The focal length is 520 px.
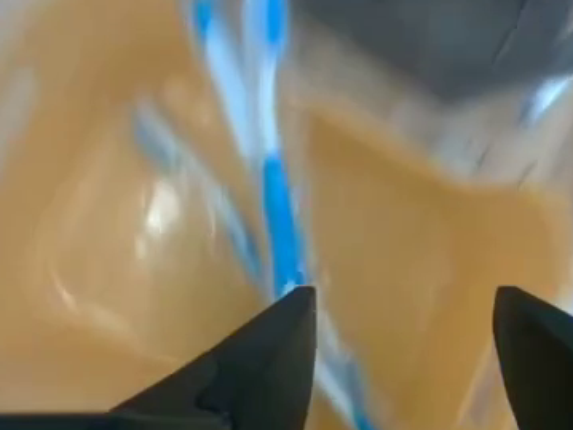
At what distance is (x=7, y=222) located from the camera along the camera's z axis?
8.33 inches

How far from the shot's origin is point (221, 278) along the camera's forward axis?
23.9 centimetres

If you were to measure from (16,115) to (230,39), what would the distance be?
7.5cm

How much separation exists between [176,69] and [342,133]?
0.244ft

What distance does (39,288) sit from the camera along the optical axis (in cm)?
23.1

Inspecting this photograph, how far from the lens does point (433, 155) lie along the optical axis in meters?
0.254

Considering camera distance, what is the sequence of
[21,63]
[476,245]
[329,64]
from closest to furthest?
1. [21,63]
2. [476,245]
3. [329,64]

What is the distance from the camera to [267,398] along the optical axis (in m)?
0.068

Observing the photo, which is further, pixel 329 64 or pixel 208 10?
pixel 329 64

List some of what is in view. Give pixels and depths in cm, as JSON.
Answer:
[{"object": "orange bin", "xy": [93, 246], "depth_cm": 23.5}, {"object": "blue toothbrush", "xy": [272, 181], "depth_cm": 19.7}]

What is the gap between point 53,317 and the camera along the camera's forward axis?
9.02 inches

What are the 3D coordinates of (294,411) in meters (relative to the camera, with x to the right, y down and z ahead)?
(0.001, 0.031, 0.083)

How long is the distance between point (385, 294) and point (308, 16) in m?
0.138

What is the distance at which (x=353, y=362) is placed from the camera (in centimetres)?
23.6

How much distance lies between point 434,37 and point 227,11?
103 mm

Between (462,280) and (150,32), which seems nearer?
(150,32)

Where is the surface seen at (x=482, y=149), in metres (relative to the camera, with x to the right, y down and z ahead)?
(0.102, -0.034, 0.258)

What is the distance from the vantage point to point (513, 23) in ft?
0.856
